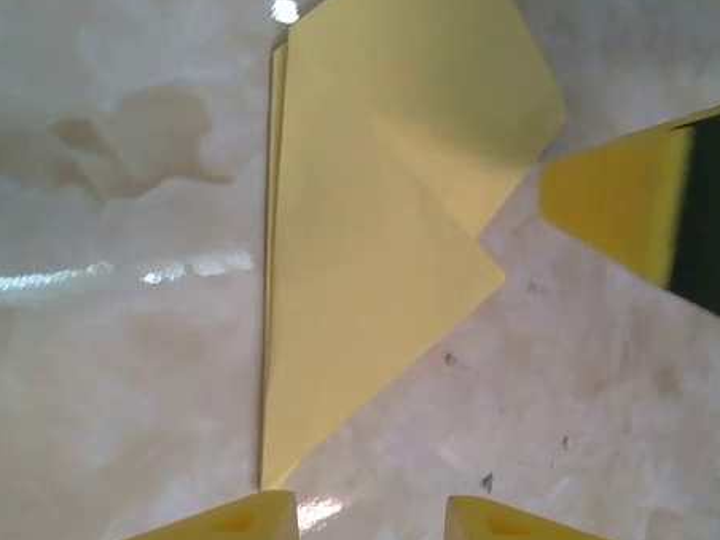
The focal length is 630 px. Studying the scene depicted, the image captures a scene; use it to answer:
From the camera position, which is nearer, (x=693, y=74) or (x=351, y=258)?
(x=351, y=258)

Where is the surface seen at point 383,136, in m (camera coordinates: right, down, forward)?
(0.008, -0.044, 0.208)

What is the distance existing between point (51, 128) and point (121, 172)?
0.02 metres

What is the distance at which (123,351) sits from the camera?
0.16m

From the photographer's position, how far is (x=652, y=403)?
1.016 ft

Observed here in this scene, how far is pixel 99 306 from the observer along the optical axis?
15.6 centimetres

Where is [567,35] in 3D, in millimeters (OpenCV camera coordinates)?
(88, -99, 267)

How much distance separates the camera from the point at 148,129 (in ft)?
0.54

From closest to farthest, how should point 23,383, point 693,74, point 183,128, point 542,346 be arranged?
point 23,383 < point 183,128 < point 542,346 < point 693,74

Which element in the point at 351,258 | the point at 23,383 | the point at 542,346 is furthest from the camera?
the point at 542,346

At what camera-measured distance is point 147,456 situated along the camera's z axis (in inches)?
6.40

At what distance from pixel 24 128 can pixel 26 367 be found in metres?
0.06

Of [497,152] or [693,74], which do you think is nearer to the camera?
[497,152]

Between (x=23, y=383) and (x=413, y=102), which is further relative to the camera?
(x=413, y=102)

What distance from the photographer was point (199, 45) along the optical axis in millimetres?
172

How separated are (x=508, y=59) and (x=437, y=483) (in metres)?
0.16

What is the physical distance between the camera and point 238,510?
0.08 m

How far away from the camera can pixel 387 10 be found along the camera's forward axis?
0.687 feet

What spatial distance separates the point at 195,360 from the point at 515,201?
0.14m

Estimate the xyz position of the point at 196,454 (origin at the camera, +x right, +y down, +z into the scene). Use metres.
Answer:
(-0.045, 0.051, 0.170)

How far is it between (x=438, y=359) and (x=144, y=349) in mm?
104

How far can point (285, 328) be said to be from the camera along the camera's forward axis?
0.19 meters

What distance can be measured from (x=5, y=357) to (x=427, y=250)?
133 mm
